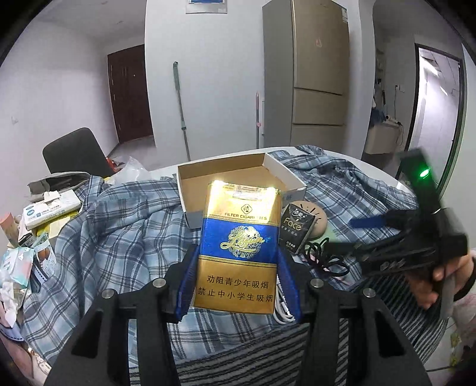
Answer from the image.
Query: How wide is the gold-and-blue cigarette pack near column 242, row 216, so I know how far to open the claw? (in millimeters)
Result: 47 millimeters
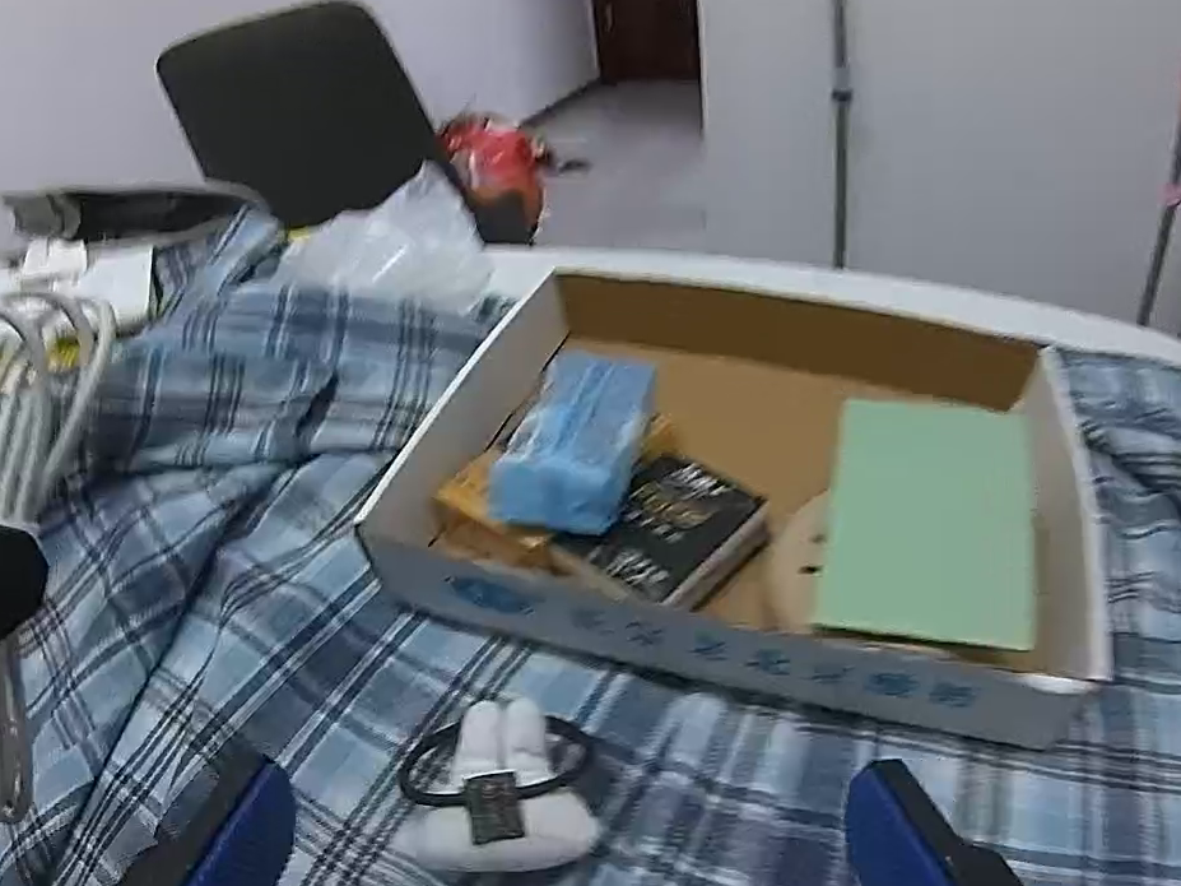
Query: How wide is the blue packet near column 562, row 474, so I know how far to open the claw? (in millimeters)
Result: 42 millimeters
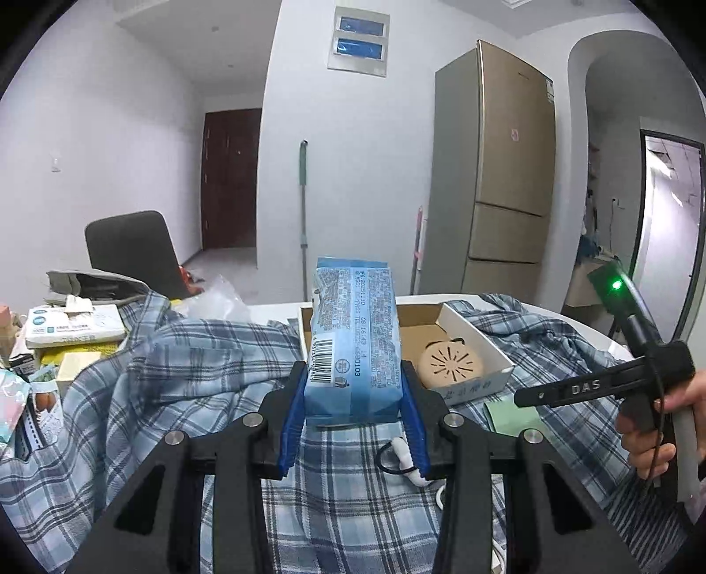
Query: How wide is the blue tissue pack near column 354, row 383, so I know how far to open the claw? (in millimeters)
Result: 39 millimeters
